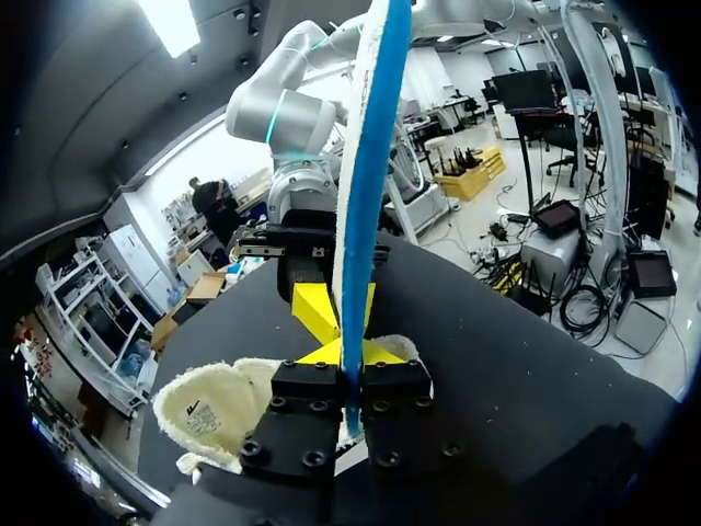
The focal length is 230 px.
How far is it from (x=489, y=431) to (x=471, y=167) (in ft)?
7.58

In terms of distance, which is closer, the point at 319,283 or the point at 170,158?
the point at 319,283

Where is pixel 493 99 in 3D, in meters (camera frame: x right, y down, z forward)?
(3.610, -4.061, 4.081)

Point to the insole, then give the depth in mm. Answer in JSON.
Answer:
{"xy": [367, 164], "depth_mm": 53}

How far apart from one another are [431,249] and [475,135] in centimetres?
389.5

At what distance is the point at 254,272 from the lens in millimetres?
592

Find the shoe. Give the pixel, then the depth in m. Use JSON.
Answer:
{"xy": [214, 407], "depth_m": 0.119}

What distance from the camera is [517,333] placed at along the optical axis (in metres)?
0.16

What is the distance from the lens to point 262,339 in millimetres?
326

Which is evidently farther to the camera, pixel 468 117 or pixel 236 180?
pixel 468 117

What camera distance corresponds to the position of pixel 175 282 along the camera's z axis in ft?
11.04

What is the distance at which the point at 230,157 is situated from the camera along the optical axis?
3742 mm

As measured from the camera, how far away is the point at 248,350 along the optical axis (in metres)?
0.32

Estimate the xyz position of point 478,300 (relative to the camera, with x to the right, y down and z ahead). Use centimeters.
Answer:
(13.0, 4.5, 21.3)

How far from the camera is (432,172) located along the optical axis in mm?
2229

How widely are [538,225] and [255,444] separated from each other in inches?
45.70

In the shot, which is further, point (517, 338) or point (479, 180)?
point (479, 180)

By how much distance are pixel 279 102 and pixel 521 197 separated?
207.0 cm

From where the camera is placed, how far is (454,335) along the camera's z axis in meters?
0.20
